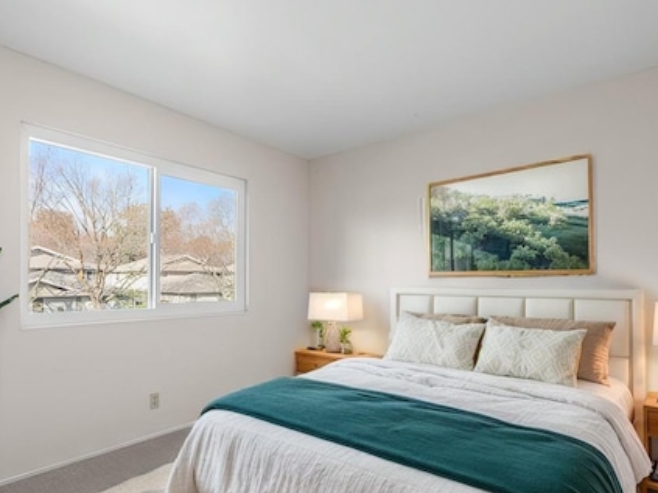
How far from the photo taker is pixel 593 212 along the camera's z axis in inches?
127

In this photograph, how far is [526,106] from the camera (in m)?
3.54

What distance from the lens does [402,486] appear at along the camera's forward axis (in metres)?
1.36

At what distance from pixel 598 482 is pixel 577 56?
2.44 meters

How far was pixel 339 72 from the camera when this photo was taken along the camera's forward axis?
2884 mm

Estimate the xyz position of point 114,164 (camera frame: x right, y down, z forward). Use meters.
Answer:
(-1.59, -0.61, 2.96)

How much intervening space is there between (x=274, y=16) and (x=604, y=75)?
225cm

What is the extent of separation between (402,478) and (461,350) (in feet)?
5.64

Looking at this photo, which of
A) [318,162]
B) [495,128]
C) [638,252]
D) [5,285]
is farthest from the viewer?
[318,162]

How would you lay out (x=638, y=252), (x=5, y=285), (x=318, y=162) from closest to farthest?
(x=5, y=285) < (x=638, y=252) < (x=318, y=162)

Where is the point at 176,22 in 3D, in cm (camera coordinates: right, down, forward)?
(-82, -118, 223)

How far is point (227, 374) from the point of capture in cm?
363

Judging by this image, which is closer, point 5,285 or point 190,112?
point 5,285

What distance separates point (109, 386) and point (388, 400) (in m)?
1.95

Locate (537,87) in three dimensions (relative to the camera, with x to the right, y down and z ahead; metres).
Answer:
(1.41, -1.09, 3.29)

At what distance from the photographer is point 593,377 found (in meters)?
2.74

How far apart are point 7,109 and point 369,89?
2.35 m

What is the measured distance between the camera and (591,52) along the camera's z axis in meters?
2.84

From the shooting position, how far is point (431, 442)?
1.56 m

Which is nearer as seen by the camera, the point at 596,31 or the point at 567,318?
the point at 596,31

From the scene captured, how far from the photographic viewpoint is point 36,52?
7.95 feet

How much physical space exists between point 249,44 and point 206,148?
128 cm
